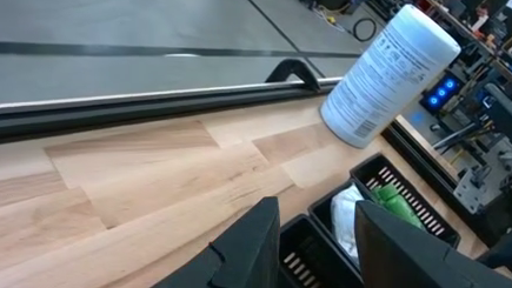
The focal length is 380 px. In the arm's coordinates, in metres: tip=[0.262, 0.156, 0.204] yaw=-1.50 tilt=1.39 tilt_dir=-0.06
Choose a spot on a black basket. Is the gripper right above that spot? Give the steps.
Black basket: at (376, 172)
Spot straight below the gripper: below the picture
Gap right in the picture ≈ 0.232 m
Gap up in the picture ≈ 0.346 m
Picture right, in the arm's axes = (cos(yaw), sin(yaw)) = (cos(-1.50), sin(-1.50)) = (0.071, -0.997)
Picture up, in the arm's axes = (-sin(yaw), cos(yaw)) = (0.997, 0.071)
Move = gap right * picture right + gap up * picture up = 0.232 * (0.071, -0.997) + 0.346 * (0.997, 0.071) = (0.361, -0.207) m
Goal = tip + move = (0.262, 0.156) + (0.361, -0.207) = (0.623, -0.051) m
Distance to move = sqrt(0.361^2 + (-0.207)^2) = 0.416 m
Lined up (within 0.02 m)? 0.416 >= 0.02, so no
